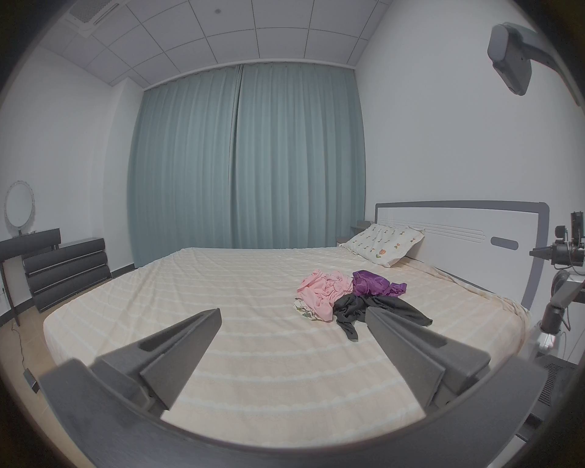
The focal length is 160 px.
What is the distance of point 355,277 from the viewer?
0.646m

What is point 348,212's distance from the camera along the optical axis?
1909 mm

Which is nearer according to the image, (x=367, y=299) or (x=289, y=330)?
(x=289, y=330)

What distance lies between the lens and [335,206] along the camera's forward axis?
1.862 metres

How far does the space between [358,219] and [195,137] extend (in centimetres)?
234.2

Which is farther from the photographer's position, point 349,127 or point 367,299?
point 349,127

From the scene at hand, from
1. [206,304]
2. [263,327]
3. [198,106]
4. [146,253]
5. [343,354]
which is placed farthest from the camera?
[146,253]

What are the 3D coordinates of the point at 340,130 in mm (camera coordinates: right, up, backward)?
(609, 1292, -1720)

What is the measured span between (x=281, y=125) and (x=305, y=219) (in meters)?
1.178

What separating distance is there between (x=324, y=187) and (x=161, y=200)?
6.911 feet

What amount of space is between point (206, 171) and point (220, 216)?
57.9 centimetres

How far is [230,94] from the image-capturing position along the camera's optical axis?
156.2cm

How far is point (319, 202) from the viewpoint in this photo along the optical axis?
1.825 metres

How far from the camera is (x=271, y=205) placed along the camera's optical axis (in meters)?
1.793

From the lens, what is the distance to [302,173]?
1758mm

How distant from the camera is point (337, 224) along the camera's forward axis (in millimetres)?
1922

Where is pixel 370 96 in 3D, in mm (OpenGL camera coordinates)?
(946, 1655, -1404)

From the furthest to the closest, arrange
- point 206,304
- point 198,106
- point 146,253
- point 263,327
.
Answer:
point 146,253
point 198,106
point 206,304
point 263,327

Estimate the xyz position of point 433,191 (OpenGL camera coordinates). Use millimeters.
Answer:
(963, 289, -831)

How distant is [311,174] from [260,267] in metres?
1.255

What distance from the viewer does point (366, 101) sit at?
150.5 cm

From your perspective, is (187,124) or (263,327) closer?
(263,327)

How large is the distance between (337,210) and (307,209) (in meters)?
0.390
